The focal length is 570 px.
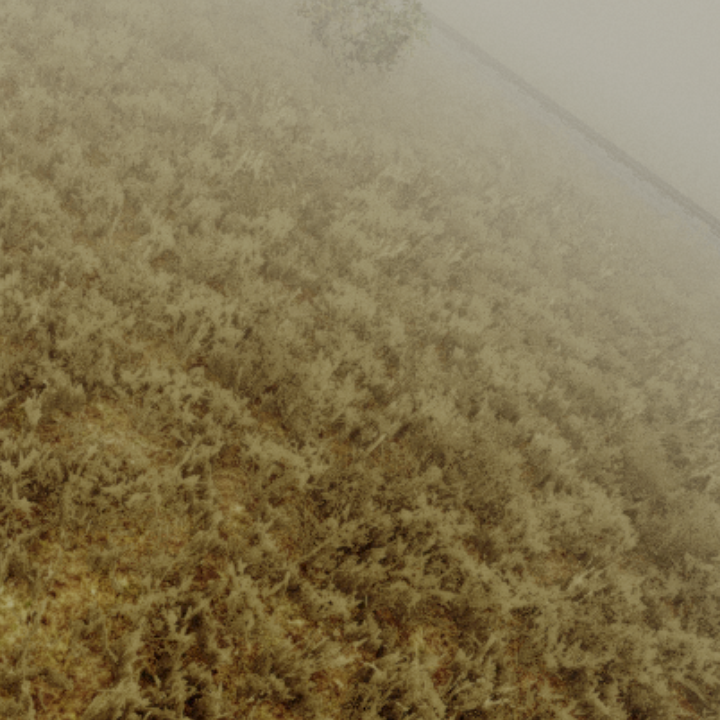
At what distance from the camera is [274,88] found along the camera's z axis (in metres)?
9.64

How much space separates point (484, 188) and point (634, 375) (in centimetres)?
480

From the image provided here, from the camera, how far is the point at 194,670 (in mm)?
3257

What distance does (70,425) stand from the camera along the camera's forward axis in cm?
394

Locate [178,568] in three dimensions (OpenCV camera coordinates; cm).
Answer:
(-124, 140, 379)

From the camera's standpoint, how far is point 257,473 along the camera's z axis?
4.38m

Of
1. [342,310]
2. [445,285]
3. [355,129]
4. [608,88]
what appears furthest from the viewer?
[608,88]

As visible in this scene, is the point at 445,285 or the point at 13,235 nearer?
the point at 13,235

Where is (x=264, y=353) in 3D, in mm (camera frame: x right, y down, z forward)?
(-870, -64, 4996)

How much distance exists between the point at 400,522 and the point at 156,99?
6.15 meters

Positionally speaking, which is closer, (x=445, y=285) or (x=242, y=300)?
(x=242, y=300)

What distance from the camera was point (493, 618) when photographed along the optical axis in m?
4.55

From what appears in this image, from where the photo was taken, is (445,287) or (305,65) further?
(305,65)

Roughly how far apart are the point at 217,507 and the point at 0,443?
151 centimetres

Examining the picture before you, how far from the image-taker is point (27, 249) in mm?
4932

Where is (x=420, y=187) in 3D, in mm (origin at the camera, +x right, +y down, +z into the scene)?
(953, -2928, 9720)

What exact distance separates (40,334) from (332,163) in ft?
19.2

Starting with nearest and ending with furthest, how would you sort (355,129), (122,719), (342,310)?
(122,719)
(342,310)
(355,129)

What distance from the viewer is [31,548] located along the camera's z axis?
3356 millimetres

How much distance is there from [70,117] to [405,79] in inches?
462

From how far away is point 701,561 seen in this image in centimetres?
696

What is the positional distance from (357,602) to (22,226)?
4.46m
